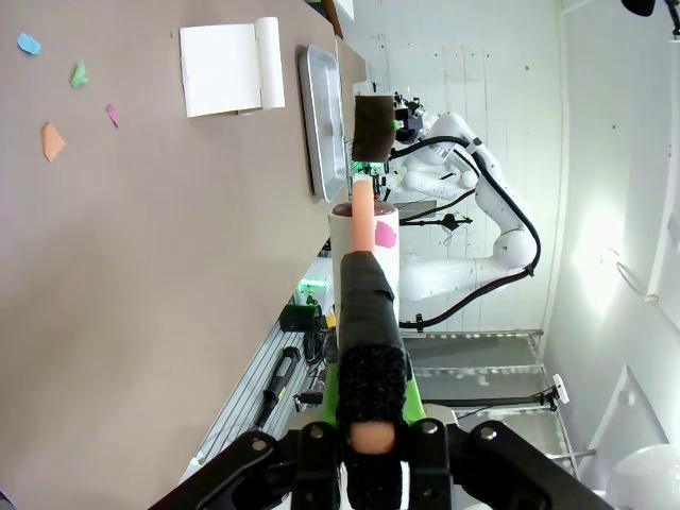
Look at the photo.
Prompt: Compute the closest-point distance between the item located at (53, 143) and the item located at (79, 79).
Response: Around 4 centimetres.

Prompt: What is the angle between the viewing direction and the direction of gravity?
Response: Around 78°.

